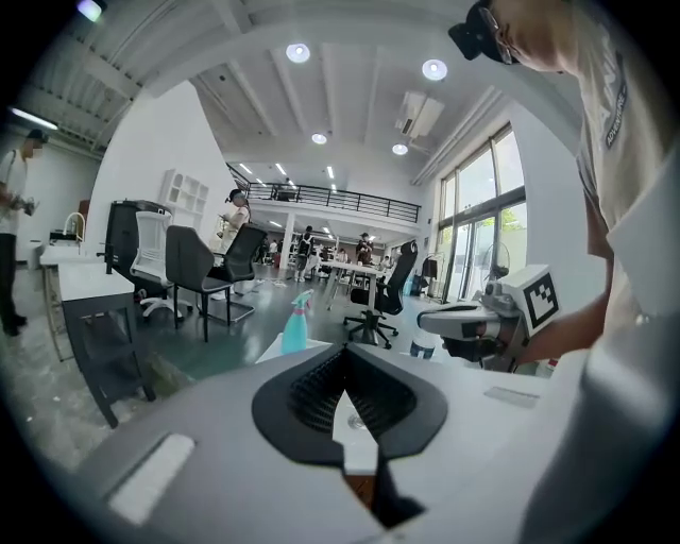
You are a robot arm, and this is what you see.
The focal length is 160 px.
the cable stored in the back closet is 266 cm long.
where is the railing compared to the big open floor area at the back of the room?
the railing is along the upper level, above the floor area at the back.
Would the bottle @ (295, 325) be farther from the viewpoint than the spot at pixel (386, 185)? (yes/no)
no
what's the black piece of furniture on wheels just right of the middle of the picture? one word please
chair
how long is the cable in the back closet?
the cable in the back closet is 266 cm long.
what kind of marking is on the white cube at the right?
it has a black and white square marker pattern, like a blocky code.
